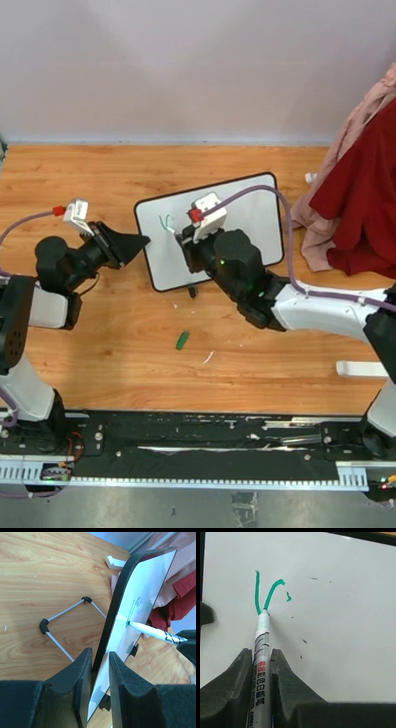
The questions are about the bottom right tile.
point-to-point distance the spot at pixel <315, 685>–the marker at <262, 654> - 8.4 cm
the marker at <262, 654> vs the spot at pixel <315, 685> farther - The spot at pixel <315, 685>
the spot at pixel <374, 640> distance to camera - 18.6 cm
the spot at pixel <337, 599> depth - 18.0 cm
the spot at pixel <225, 604> range from camera - 19.5 cm
